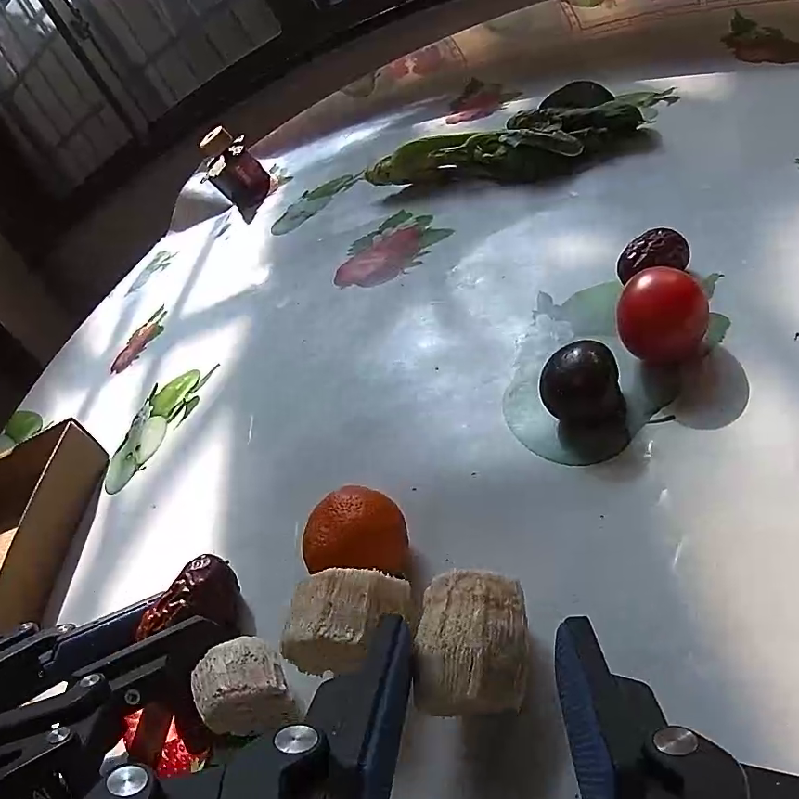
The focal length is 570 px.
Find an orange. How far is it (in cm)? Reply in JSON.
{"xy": [354, 527], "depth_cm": 15.0}
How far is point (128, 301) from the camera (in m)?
0.508
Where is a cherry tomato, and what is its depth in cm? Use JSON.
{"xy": [663, 304], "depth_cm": 15.8}
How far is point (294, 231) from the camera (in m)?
0.399
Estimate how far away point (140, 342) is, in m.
0.412
